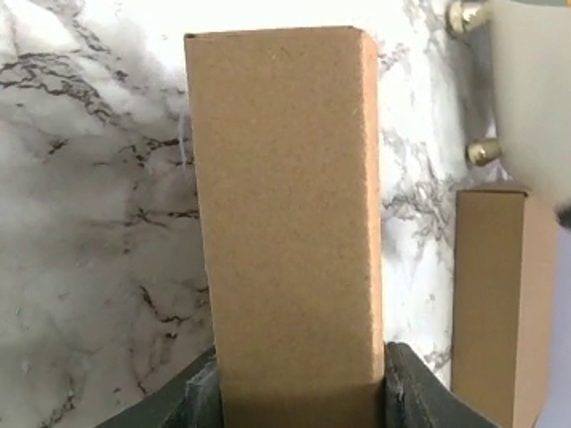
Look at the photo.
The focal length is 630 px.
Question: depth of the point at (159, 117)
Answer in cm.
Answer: 23.6 cm.

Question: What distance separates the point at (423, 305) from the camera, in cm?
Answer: 49.4 cm.

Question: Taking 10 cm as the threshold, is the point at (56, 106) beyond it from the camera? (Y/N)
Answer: Y.

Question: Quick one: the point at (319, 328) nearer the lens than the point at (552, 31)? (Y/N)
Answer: Y.

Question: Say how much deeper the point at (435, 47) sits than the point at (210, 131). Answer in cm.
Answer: 37.7 cm.

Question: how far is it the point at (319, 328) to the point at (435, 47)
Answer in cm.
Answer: 41.6 cm.

